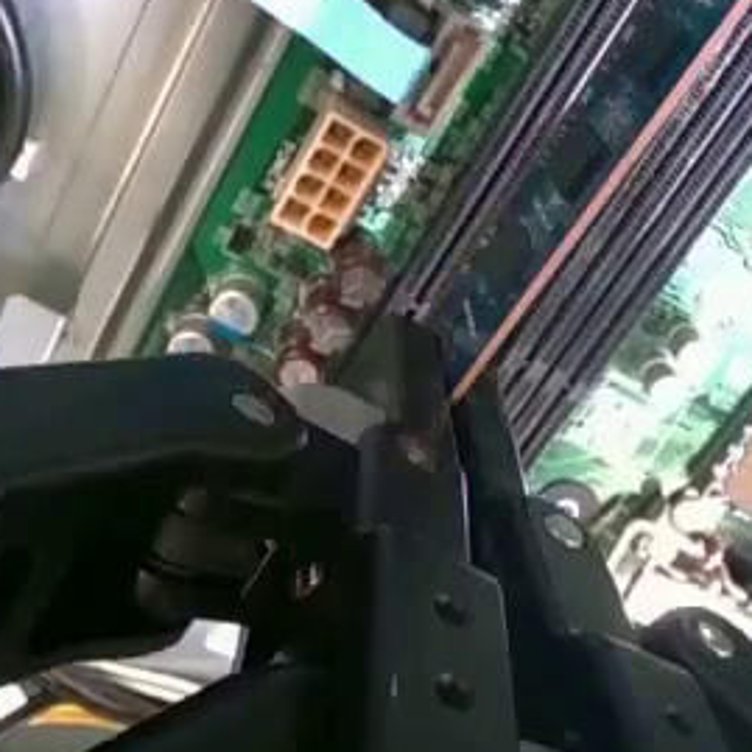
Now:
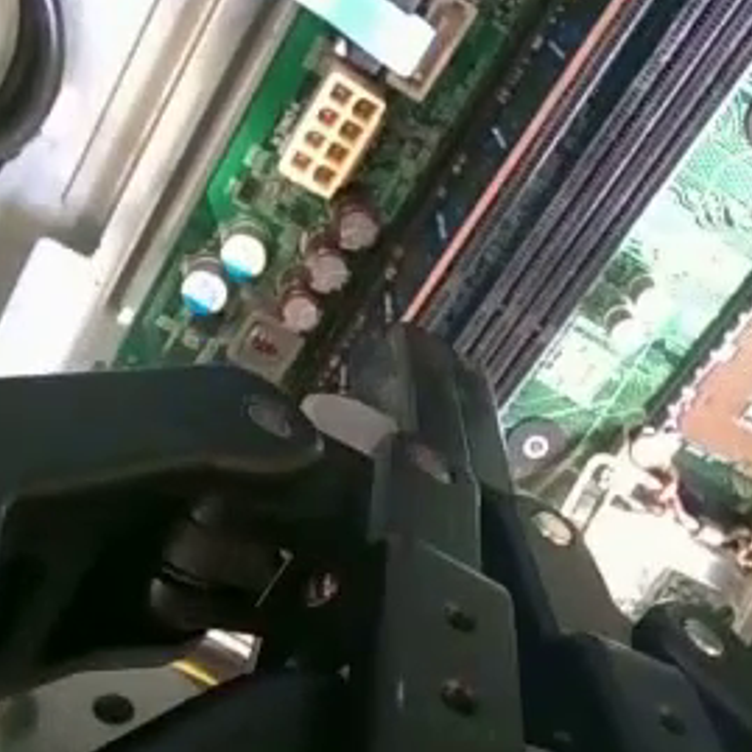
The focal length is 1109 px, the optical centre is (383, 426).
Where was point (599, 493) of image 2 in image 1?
[638, 562]
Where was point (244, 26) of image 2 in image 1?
[233, 54]
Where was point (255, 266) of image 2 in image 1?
[248, 325]
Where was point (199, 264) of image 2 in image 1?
[187, 322]
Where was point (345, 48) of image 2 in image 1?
[342, 82]
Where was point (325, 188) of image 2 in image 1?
[324, 239]
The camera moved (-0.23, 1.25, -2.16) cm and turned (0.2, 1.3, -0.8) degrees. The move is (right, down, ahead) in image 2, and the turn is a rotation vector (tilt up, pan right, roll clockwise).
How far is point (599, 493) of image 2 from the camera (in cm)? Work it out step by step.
In image 1: (638, 562)
Lens distortion: small
Corrected for the turn = (638, 562) rotated by (-0.2, -1.3, 0.8) degrees = (610, 569)
Disparity in y = 569 − 493 = 76 px
Pixels from centre = 569 − 426 = 143 px
Depth = (focal length × move down − pixels from centre × move ahead) / disparity = (1109 × 1.25 − 143 × (-2.16)) / 76 = (1386.25 − (-308.88)) / 76 = 1695.13 / 76 = 22.3 cm
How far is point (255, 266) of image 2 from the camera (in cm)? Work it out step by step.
In image 1: (248, 325)
Lens distortion: small
Corrected for the turn = (248, 325) rotated by (-0.2, -1.3, 0.8) degrees = (224, 327)
Disparity in y = 327 − 266 = 61 px
Pixels from centre = 327 − 426 = -99 px
Depth = (focal length × move down − pixels from centre × move ahead) / disparity = (1109 × 1.25 − (-99) × (-2.16)) / 61 = (1386.25 − 213.84) / 61 = 1172.41 / 61 = 19.2 cm
